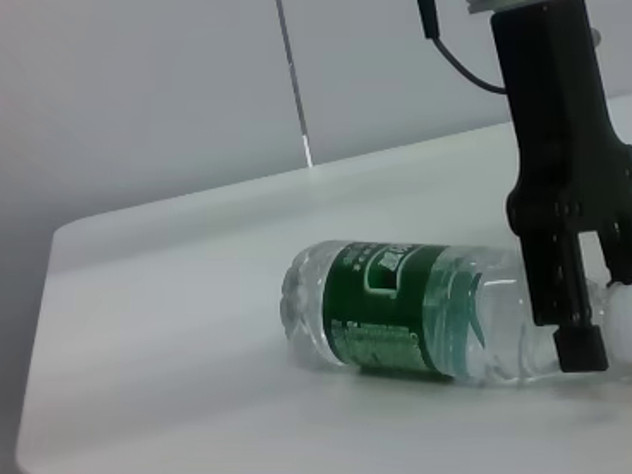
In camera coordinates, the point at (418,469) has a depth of 41 centimetres.
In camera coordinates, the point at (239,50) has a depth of 86 centimetres.
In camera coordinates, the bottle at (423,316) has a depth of 45 centimetres.
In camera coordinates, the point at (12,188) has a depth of 87 centimetres.
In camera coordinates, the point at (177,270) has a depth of 70 centimetres.
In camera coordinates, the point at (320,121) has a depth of 90 centimetres.
